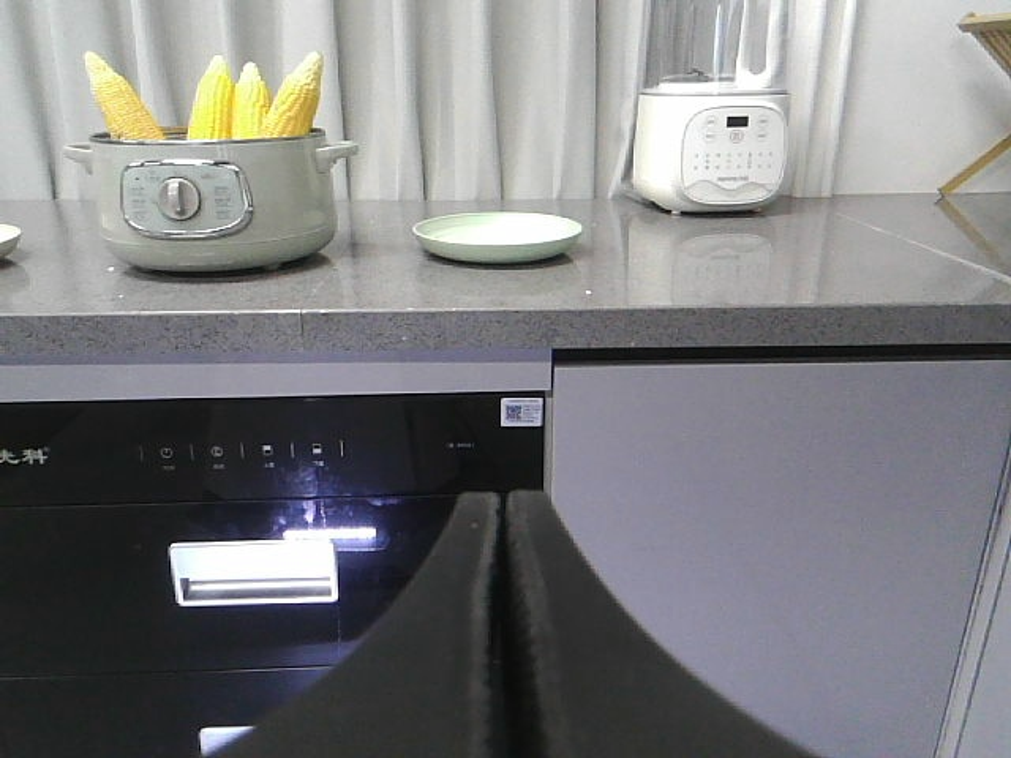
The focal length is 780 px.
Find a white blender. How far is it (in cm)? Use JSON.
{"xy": [714, 101], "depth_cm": 112.9}
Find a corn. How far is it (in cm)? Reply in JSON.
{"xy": [128, 117], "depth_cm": 90.5}
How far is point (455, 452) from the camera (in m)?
0.797
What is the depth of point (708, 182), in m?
1.147
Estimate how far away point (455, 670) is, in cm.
7.1
